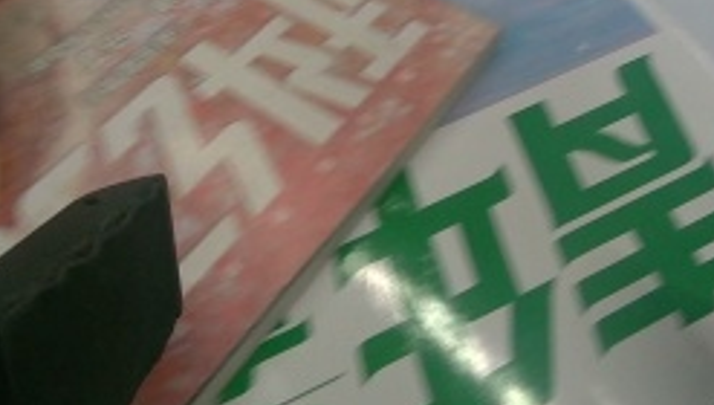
The segment joining the spot at pixel [617, 224] and the green-lettered cover @ [527, 250] has a length of 1.9 cm.
From the lens, the spot at pixel [4, 232] is about 12.6 cm away.
Looking at the red cover @ [137, 88] and the green-lettered cover @ [527, 250], the camera sits closer to the green-lettered cover.
The spot at pixel [449, 154] sits 13.0 cm from the camera.
